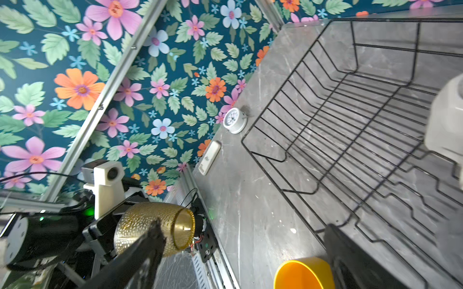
Horizontal position check: is the floral wallpaper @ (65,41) right or left of the white clock in the image?
Answer:
left
Toward which side of the frame must the floral wallpaper be moved to get to the dish rack @ (336,147)? Say left or right.
Answer:
right
In terms of width, is the white clock smaller than 7 inches?
Answer:
yes
To reach the floral wallpaper in this image, which way should the dish rack @ (336,147) go vertically?
Answer:
up
The white clock stays where it is. Does the floral wallpaper need to move up or down in the image to get there?
Answer:
down
Would carrying the dish rack @ (336,147) to the white clock move it farther from the camera or closer to the camera?
Answer:
farther
